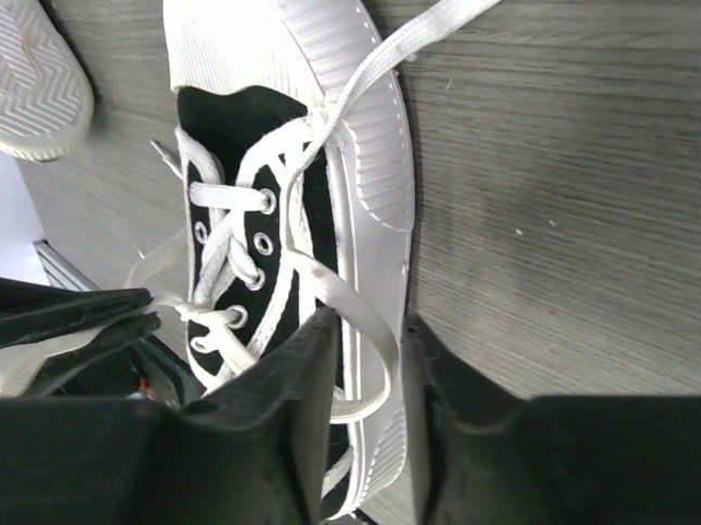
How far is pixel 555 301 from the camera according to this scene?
148mm

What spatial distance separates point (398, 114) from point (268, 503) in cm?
12.2

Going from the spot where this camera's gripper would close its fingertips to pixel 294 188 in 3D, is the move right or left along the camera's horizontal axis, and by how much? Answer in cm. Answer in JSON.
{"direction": "left", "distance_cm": 2.3}

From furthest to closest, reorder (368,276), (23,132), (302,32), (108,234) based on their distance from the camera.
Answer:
1. (108,234)
2. (23,132)
3. (368,276)
4. (302,32)

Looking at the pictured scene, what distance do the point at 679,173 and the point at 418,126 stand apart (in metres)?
0.079

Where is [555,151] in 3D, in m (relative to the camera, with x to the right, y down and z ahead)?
(0.058, -0.031, 0.130)

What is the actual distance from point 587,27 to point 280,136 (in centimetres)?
8.8

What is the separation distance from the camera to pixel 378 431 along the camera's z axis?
0.201m

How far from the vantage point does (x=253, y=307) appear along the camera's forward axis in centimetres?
17.2

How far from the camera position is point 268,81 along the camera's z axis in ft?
0.470

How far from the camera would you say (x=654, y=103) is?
109 mm

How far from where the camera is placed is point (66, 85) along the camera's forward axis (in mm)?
322

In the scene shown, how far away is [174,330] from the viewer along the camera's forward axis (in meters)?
0.427

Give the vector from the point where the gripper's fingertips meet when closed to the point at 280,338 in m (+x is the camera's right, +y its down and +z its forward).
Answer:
(-0.030, 0.009, 0.019)

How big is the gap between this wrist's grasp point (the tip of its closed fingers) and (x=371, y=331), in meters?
0.007

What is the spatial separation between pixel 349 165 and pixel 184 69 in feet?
0.245

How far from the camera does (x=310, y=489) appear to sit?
0.316ft

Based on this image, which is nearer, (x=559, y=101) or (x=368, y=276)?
(x=559, y=101)

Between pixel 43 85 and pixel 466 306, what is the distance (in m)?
0.309

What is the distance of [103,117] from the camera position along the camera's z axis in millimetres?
349

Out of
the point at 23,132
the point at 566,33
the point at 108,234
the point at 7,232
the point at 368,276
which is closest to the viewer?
the point at 566,33

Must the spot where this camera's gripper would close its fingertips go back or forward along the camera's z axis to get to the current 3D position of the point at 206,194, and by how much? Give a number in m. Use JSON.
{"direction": "forward", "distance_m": 0.025}

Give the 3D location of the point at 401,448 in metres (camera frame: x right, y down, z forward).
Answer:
(0.024, 0.088, 0.222)

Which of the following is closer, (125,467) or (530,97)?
(125,467)

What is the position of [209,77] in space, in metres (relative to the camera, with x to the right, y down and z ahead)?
(-0.048, -0.064, 0.165)

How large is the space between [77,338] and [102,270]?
0.404m

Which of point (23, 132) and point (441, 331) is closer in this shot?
point (441, 331)
